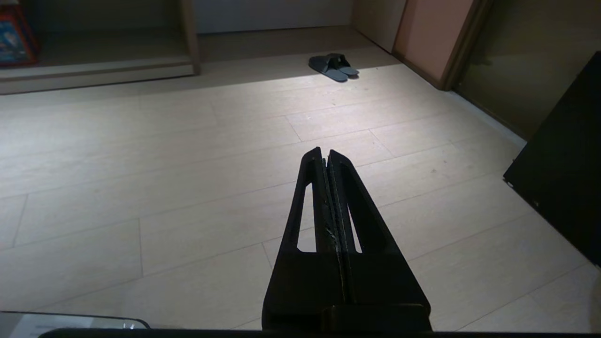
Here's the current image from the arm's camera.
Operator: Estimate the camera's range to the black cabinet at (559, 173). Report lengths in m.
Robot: 0.9 metres.
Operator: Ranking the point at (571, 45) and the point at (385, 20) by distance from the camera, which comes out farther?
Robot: The point at (385, 20).
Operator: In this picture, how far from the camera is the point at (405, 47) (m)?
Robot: 1.8 metres.
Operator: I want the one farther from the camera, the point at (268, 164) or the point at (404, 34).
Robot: The point at (404, 34).
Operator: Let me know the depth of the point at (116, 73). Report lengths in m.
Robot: 1.4 metres.
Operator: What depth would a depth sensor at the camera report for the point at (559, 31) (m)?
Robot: 1.1 metres.
